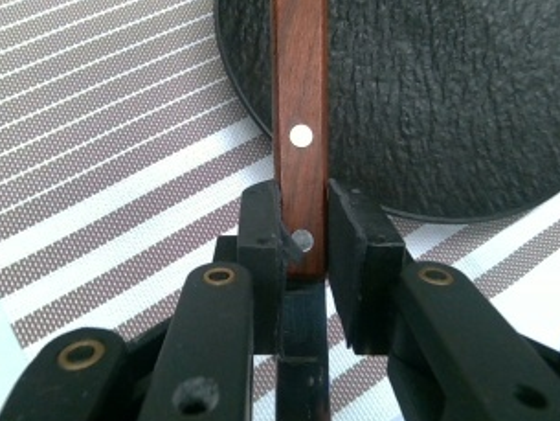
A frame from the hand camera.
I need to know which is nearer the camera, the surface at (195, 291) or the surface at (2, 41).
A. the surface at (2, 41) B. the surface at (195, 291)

B.

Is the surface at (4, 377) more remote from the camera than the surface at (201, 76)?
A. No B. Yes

A.

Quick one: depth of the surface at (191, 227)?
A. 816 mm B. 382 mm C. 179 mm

C.

